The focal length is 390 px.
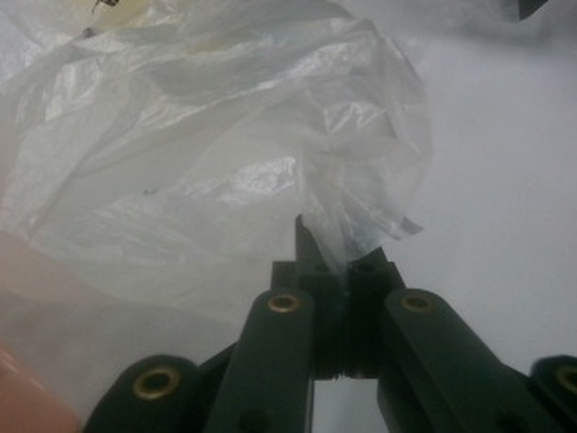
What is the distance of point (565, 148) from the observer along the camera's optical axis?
8.47 inches

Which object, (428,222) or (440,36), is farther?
(440,36)

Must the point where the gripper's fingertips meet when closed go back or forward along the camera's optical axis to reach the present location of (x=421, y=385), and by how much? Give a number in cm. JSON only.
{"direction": "back", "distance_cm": 5.6}

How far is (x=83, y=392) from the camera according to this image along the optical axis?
0.135 metres

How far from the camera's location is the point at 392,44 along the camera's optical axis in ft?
0.783

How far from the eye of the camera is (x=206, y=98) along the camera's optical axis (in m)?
0.220

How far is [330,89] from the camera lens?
219 mm

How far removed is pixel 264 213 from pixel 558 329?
5.08 inches

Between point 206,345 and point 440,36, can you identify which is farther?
point 440,36

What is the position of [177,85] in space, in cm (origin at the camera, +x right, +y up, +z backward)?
(-6.4, 7.5, -22.5)

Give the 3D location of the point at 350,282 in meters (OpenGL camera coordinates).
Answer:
(0.013, -0.014, -0.084)

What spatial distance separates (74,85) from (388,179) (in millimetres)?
187

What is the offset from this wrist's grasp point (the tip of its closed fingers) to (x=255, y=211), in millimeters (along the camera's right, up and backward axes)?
(-25, 10, -60)

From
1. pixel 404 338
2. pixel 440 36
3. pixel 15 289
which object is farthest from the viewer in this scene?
pixel 440 36

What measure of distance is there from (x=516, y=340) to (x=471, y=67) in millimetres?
183

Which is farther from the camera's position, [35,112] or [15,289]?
[35,112]

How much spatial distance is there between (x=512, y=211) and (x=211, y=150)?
153mm

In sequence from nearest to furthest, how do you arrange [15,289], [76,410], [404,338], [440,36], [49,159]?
[404,338]
[76,410]
[15,289]
[49,159]
[440,36]

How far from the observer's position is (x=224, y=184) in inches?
7.22

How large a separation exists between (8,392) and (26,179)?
0.134m

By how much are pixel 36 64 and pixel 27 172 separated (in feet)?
0.279

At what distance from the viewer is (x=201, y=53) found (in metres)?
0.240

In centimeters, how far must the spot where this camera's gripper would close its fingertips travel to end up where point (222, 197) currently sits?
7.9

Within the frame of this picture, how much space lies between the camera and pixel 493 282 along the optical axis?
16.7 cm

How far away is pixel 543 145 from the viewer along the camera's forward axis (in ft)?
0.708

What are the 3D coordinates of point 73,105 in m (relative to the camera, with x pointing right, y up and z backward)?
(-0.121, 0.062, -0.220)

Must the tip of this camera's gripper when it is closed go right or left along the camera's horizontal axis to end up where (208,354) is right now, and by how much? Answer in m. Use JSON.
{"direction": "left", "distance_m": 0.038}
